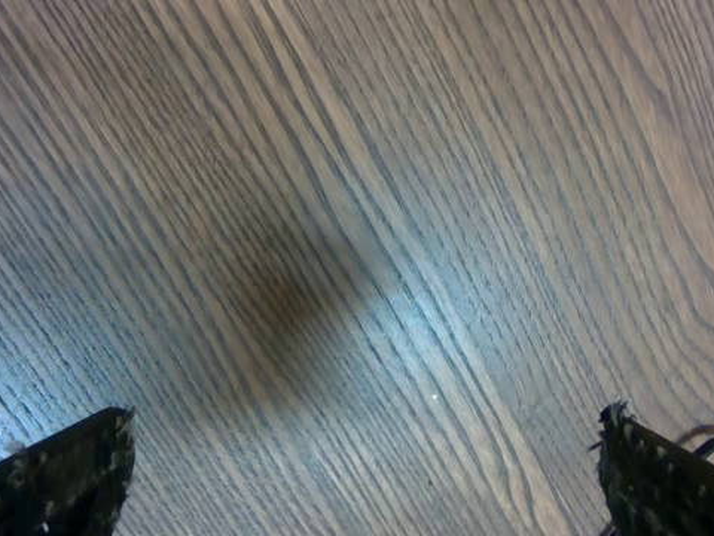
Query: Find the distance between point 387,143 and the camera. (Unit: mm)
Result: 169mm.
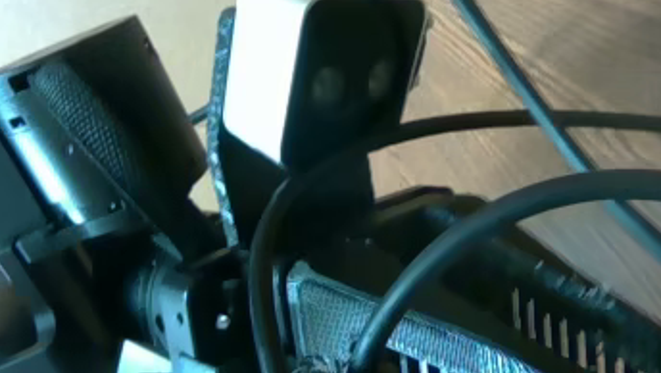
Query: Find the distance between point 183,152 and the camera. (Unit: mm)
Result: 214mm.
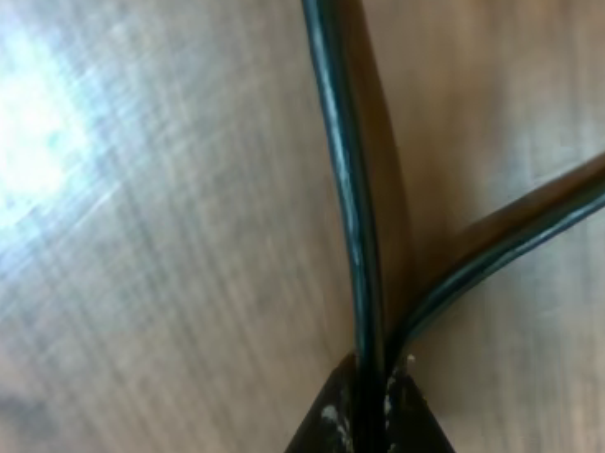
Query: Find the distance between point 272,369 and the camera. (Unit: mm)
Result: 98mm.
